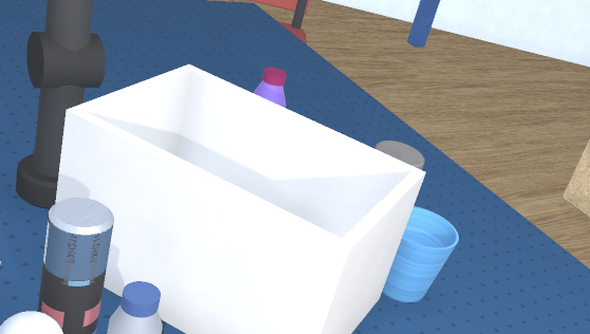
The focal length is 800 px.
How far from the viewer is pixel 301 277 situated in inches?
27.20

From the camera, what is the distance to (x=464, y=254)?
103.6 cm

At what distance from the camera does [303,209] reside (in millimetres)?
897

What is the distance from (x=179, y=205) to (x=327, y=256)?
0.150m

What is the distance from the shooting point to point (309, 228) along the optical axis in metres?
0.674

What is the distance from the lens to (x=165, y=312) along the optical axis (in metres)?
0.782

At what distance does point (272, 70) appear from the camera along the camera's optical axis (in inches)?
41.43

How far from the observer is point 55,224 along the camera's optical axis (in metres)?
0.663

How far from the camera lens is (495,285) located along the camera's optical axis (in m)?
0.986

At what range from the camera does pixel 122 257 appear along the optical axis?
784 millimetres

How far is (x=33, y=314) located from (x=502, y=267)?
0.605m

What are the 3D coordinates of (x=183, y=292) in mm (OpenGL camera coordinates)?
(-106, -119, -762)

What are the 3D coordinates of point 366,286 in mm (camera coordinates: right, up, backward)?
(72, -121, -800)

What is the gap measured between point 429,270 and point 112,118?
0.377m

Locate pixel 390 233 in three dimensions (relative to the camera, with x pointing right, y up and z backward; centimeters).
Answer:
(9.6, -6.6, -79.3)
